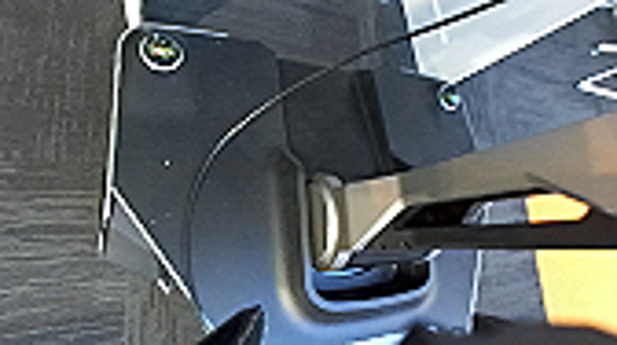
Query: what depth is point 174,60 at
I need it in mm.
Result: 440 millimetres.
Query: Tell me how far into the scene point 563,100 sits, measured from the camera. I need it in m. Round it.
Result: 1.37 metres.
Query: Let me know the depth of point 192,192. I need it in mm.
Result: 402 millimetres.
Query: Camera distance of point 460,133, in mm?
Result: 658 millimetres.
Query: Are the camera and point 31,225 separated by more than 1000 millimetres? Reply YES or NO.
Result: NO.
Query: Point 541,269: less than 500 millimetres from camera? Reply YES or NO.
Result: NO.
